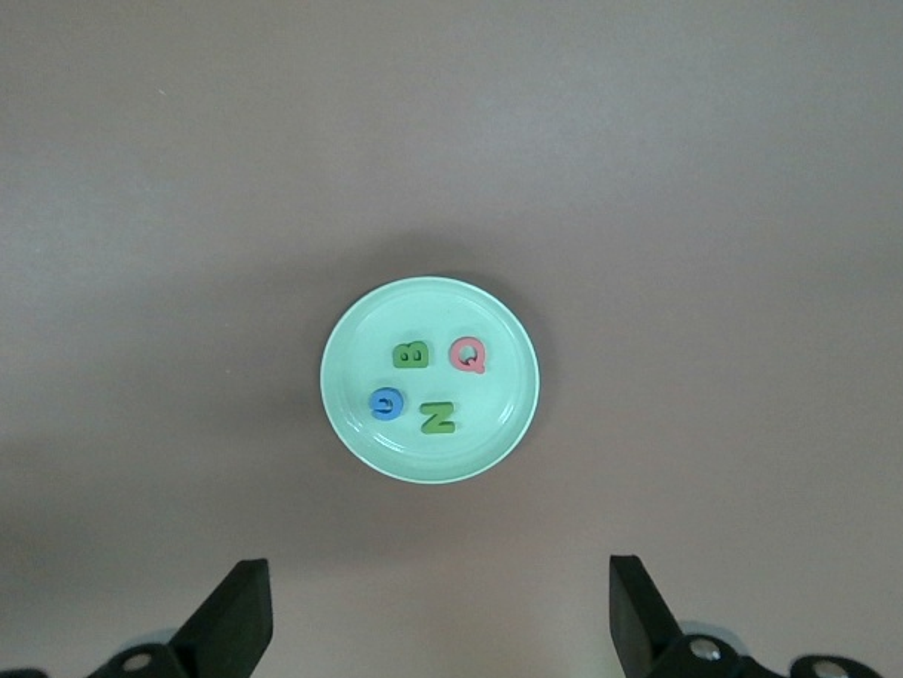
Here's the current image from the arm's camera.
Need depth of the green plate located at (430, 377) from the camera. [cm]
=> 54.3
Left/right offset of the green plate with respect to the end effector, in cm? Positive means left.
=> 3.0
